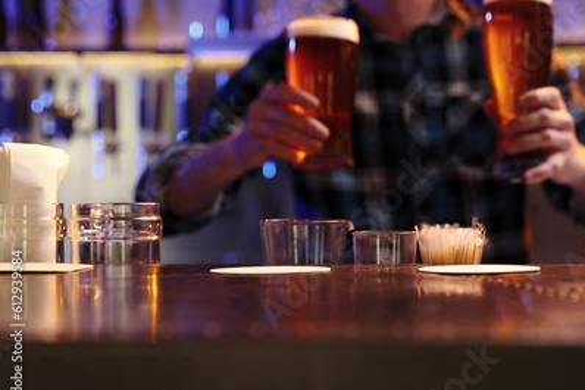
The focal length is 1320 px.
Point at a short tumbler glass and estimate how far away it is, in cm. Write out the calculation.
Position in the image: (115, 233)
Endpoints: (69, 233), (160, 233)
Size in pixels = 160 − 69 = 91 px
Physical size ≈ 8.0 cm
Distance = focal length × physical size ÷ size in pixels = 1320 × 8.0 ÷ 91 = 116.0 cm
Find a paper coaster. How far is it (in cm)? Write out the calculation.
Position in the image: (271, 270)
Endpoints: (209, 271), (331, 270)
Size in pixels = √((331 − 209)² + (271 − 270)²) = 122 px
Physical size ≈ 9.3 cm
Distance = focal length × physical size ÷ size in pixels = 1320 × 9.3 ÷ 122 = 100.6 cm
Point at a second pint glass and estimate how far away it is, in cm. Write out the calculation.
Position in the image: (327, 81)
Endpoints: (319, 16), (334, 168)
Size in pixels = √((334 − 319)² + (168 − 16)²) = 153 px
Physical size ≈ 15.1 cm
Distance = focal length × physical size ÷ size in pixels = 1320 × 15.1 ÷ 153 = 130.3 cm
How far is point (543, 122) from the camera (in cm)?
133.3
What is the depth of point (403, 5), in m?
1.94
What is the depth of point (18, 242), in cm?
112.1
